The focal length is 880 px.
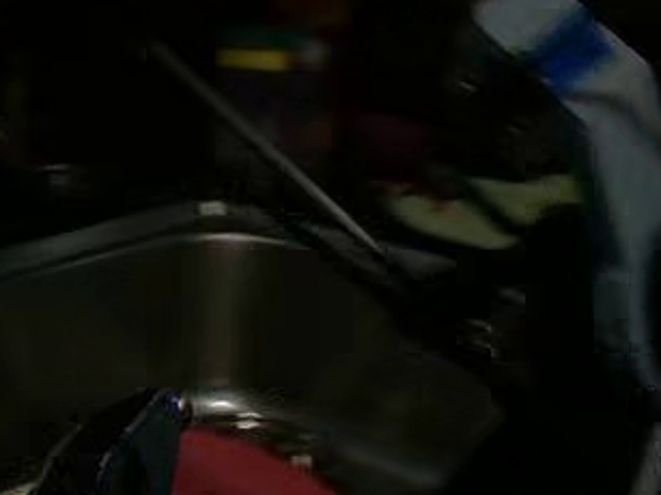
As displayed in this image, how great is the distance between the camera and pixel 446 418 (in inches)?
29.17

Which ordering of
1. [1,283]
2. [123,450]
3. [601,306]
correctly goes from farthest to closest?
[1,283], [601,306], [123,450]

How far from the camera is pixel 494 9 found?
0.832 ft

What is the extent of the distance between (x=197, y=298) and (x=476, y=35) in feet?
1.795

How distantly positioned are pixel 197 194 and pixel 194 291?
107 mm

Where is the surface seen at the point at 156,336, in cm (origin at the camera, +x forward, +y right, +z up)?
(74.6, -14.8, -7.6)

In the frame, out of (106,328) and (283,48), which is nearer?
(106,328)

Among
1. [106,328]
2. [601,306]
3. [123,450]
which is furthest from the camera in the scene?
[106,328]

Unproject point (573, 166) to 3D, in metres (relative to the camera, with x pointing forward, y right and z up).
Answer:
(0.253, 0.070, 0.023)

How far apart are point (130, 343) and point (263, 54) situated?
337 millimetres

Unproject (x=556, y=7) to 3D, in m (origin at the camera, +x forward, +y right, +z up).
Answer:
(0.256, 0.065, 0.069)

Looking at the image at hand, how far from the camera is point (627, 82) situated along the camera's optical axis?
10.11 inches

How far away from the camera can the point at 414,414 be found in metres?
0.755

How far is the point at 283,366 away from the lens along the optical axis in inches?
31.23

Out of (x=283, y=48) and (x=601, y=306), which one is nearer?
(x=601, y=306)

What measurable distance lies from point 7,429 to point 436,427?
0.345 meters

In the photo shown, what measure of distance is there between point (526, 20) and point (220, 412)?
0.590m

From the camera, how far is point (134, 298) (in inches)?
28.39

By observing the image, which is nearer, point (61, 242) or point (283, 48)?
point (61, 242)

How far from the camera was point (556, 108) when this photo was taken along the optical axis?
0.252 metres

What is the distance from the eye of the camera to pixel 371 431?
76.9cm

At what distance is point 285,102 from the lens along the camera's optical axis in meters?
0.919

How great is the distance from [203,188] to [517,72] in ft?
2.012
